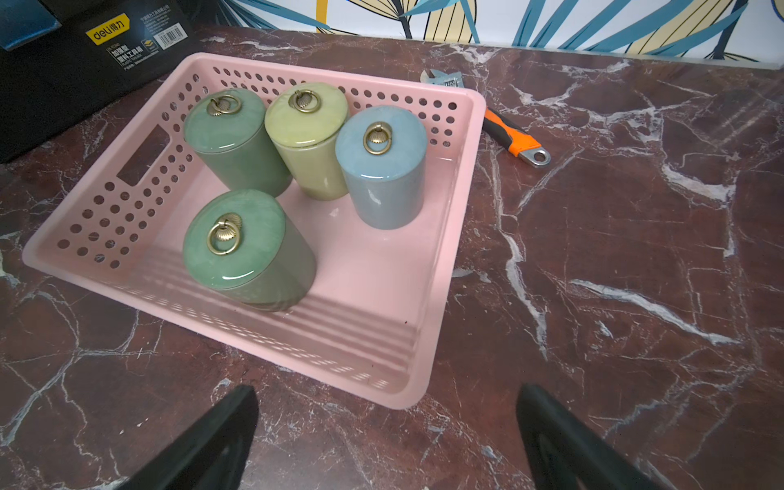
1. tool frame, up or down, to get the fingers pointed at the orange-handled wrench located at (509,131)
up
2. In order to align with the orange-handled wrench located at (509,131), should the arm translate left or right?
right
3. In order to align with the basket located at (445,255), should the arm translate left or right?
right
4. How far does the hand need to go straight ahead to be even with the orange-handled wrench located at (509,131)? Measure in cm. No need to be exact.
28cm
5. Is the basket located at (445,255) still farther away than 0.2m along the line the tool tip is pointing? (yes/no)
no
